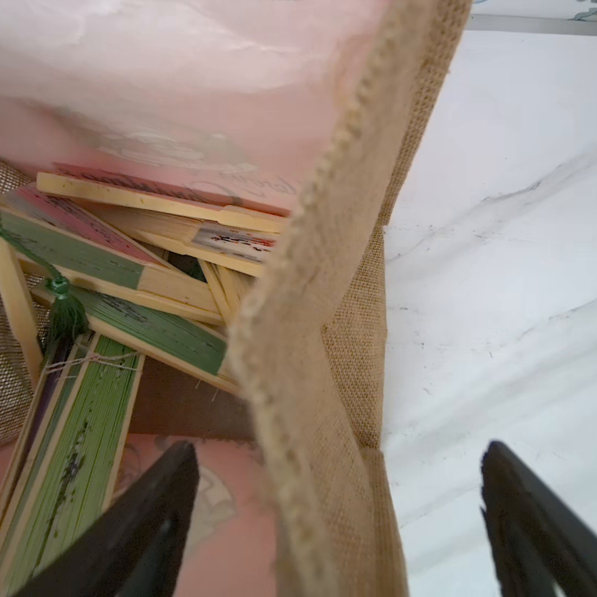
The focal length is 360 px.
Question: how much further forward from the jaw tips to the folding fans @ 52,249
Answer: 3.9in.

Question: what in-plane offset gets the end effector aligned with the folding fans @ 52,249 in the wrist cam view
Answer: Left by 5.6in, up by 0.4in.

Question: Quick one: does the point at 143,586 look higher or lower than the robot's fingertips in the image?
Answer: Lower.

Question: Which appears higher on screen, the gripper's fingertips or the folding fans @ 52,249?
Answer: The folding fans @ 52,249.

